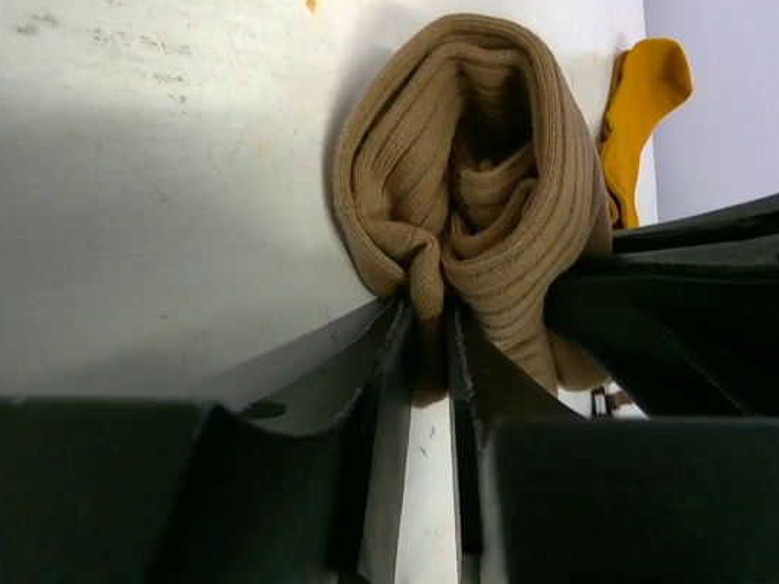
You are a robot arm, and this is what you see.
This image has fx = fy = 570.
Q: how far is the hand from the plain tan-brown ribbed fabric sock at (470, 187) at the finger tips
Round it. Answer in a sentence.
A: The plain tan-brown ribbed fabric sock at (470, 187) lies roughly 3 cm from the fingertips.
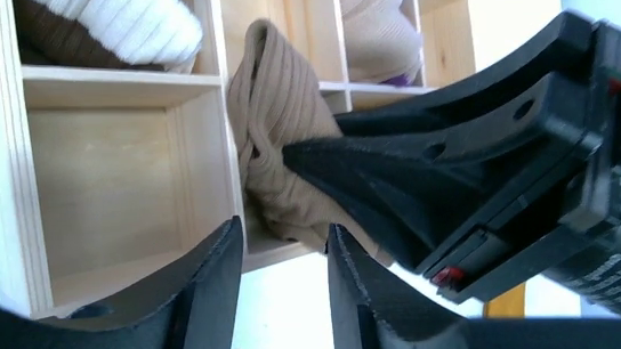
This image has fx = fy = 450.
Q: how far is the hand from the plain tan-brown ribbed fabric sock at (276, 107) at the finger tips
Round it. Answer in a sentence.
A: The plain tan-brown ribbed fabric sock at (276, 107) lies roughly 6 cm from the fingertips.
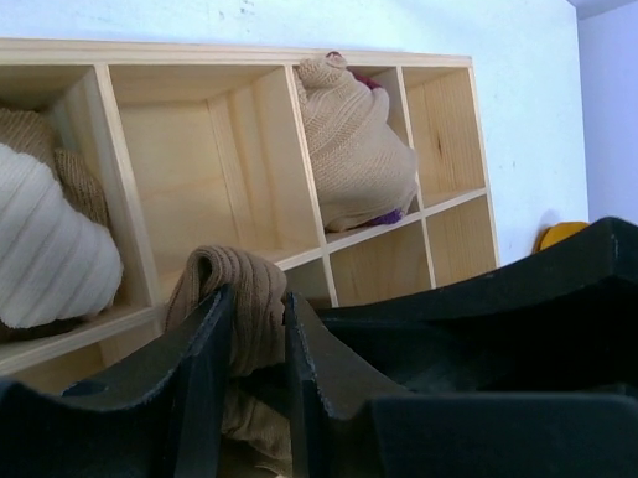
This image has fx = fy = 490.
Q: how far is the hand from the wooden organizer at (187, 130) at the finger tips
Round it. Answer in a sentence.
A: The wooden organizer at (187, 130) lies roughly 9 cm from the fingertips.
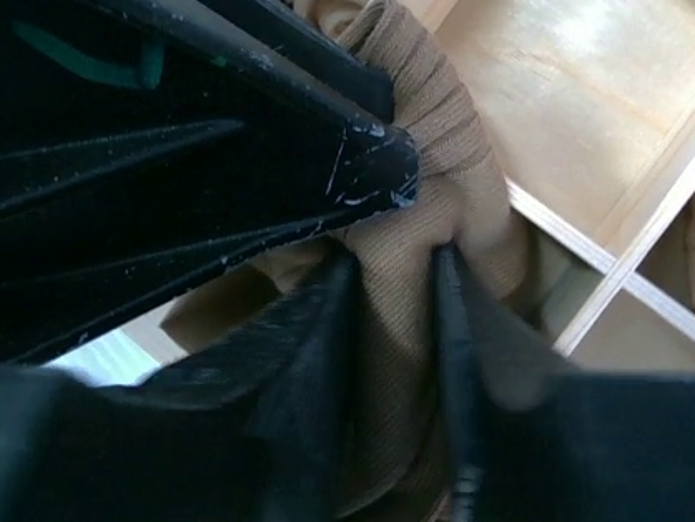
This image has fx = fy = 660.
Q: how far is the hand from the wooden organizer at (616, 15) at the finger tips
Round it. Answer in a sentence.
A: The wooden organizer at (616, 15) lies roughly 9 cm from the fingertips.
